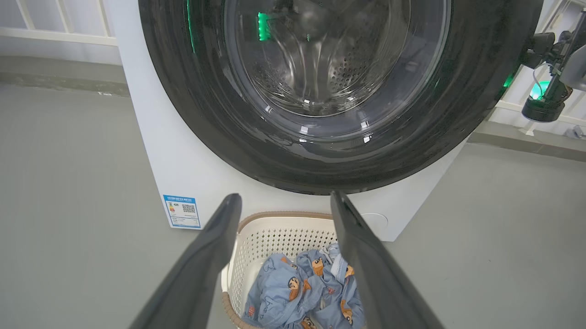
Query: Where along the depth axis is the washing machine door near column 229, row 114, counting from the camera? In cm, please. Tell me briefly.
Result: The washing machine door near column 229, row 114 is at a depth of 33.4 cm.
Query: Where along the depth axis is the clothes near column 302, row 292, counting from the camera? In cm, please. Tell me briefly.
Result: The clothes near column 302, row 292 is at a depth of 41.4 cm.
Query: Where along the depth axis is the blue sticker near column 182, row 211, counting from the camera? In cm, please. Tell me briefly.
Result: The blue sticker near column 182, row 211 is at a depth of 48.1 cm.
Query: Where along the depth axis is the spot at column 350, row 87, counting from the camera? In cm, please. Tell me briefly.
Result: The spot at column 350, row 87 is at a depth of 37.8 cm.
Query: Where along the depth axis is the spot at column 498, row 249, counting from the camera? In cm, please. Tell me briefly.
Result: The spot at column 498, row 249 is at a depth of 64.6 cm.
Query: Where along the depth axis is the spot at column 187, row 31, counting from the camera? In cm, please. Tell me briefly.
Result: The spot at column 187, row 31 is at a depth of 26.9 cm.
